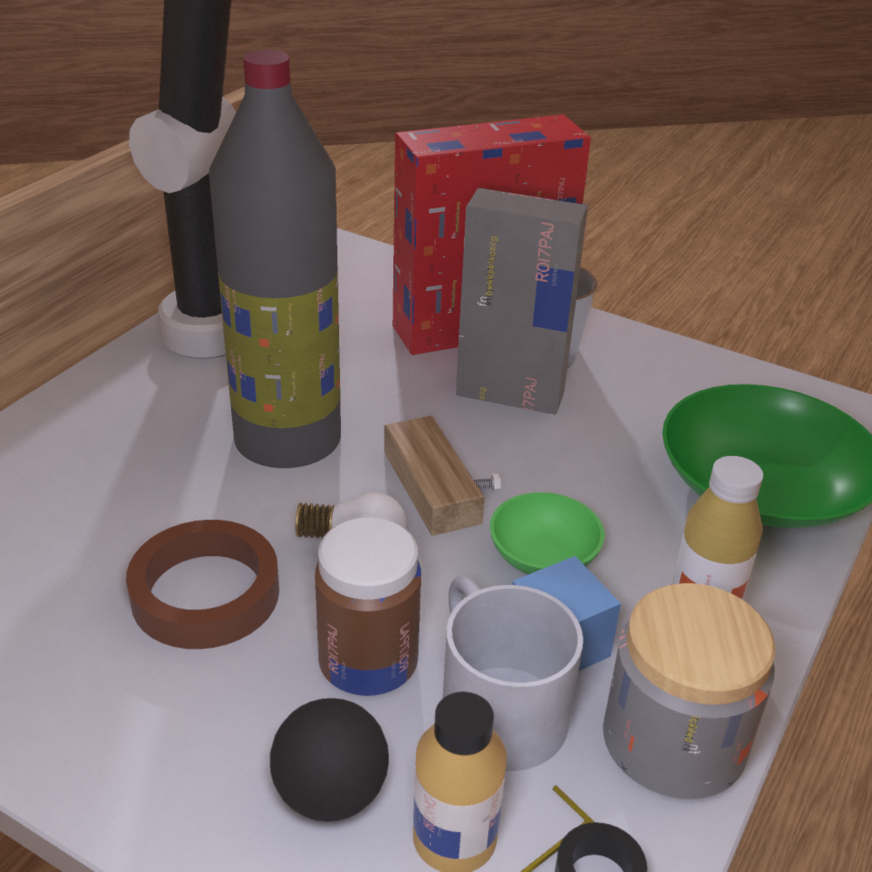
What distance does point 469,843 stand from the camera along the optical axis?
589mm

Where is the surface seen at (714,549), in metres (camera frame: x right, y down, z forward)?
(0.173, 0.070, 0.686)

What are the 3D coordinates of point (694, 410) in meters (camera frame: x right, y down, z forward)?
(0.213, -0.021, 0.915)

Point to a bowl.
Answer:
[786, 445]

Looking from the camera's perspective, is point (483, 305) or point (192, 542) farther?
point (483, 305)

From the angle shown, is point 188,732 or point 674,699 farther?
point 188,732

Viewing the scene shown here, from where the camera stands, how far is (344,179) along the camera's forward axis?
2975mm

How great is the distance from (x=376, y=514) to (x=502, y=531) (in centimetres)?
9.9

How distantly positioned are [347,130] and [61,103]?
0.768 m

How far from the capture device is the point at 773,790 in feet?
4.857

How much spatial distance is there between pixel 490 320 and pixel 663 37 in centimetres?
258.2

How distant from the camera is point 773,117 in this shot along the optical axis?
3432 millimetres

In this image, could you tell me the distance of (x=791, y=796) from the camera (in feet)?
4.835

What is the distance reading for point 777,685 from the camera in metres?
0.720

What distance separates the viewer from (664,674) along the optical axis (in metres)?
0.597

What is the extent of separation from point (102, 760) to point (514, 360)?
1.503ft

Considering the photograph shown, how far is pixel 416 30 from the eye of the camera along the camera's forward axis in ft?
9.888
